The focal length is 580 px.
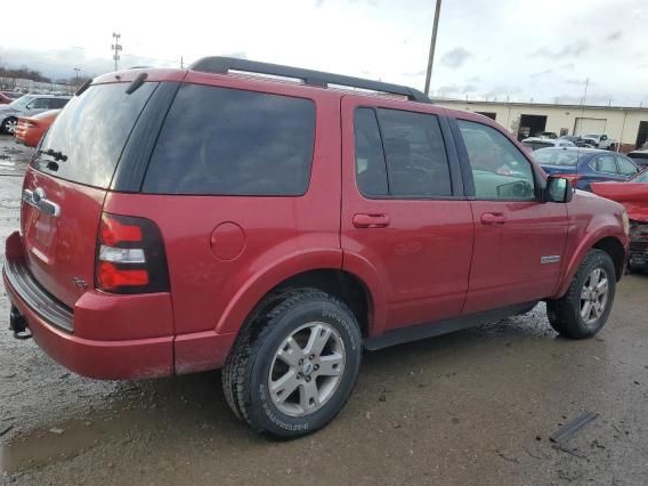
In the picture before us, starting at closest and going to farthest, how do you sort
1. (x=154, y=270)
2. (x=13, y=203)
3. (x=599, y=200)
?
(x=154, y=270), (x=599, y=200), (x=13, y=203)

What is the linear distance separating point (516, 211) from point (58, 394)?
3195mm

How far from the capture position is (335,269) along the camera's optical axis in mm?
3109

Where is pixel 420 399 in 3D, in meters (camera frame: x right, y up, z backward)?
(0.61, -0.99, -3.66)

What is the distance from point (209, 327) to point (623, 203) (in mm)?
6681

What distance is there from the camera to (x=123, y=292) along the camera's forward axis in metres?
2.47

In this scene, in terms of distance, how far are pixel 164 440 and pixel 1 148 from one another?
667 inches

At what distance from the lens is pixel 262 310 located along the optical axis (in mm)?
2926

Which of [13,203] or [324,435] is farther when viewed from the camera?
[13,203]

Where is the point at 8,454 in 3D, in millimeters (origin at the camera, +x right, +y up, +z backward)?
(-1530, -1026, -2793)

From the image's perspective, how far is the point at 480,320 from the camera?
163 inches

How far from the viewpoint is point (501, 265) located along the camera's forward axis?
401 cm

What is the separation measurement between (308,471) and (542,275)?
2495 millimetres

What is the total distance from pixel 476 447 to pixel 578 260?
2.19m

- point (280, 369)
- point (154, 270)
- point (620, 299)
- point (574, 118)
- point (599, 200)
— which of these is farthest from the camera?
point (574, 118)

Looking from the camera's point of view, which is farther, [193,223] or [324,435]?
[324,435]

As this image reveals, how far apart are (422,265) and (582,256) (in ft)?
6.27

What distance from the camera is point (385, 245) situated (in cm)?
326

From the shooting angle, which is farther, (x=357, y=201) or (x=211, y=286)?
(x=357, y=201)

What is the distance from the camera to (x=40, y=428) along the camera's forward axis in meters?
3.03

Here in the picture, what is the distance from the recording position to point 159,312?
2.54m

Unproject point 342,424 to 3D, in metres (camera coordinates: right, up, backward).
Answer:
(0.11, -1.04, -3.28)

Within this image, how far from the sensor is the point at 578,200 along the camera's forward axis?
4.65 m
